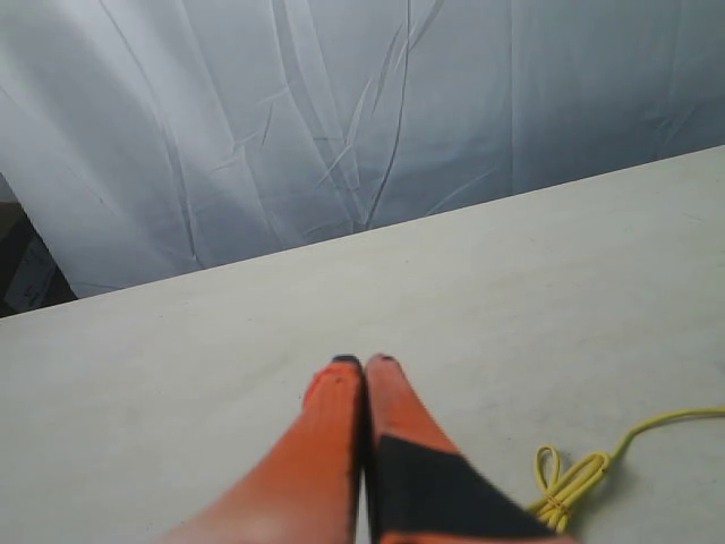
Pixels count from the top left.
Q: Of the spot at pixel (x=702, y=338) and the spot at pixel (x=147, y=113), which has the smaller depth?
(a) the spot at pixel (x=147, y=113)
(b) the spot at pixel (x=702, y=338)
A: (b) the spot at pixel (x=702, y=338)
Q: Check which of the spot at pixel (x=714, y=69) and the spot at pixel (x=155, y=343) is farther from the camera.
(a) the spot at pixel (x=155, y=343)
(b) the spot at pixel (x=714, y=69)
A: (b) the spot at pixel (x=714, y=69)
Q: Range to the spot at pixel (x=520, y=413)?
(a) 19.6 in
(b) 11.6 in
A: (a) 19.6 in
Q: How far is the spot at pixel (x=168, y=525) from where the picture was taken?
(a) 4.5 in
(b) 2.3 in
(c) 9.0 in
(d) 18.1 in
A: (d) 18.1 in
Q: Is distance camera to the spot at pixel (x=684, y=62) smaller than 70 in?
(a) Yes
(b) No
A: (a) Yes
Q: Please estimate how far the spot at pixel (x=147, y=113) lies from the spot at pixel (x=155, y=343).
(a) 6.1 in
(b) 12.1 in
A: (b) 12.1 in
